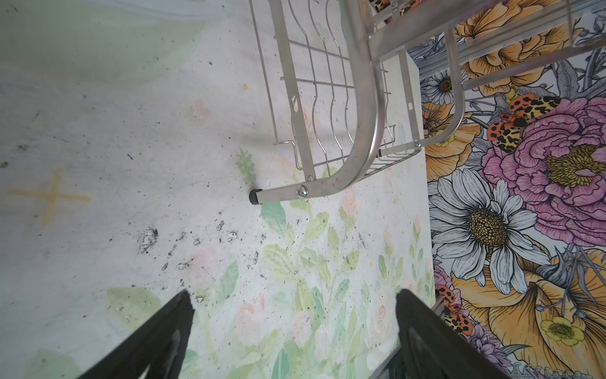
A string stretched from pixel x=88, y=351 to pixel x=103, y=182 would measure 4.1 inches.
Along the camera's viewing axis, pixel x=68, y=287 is 5.2 inches out.
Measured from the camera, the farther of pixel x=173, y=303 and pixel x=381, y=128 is pixel x=381, y=128.
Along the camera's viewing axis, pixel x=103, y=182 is 5.9 inches out.
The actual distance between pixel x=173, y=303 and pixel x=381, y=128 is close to 5.0 inches.
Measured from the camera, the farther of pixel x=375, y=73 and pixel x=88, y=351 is pixel x=88, y=351.
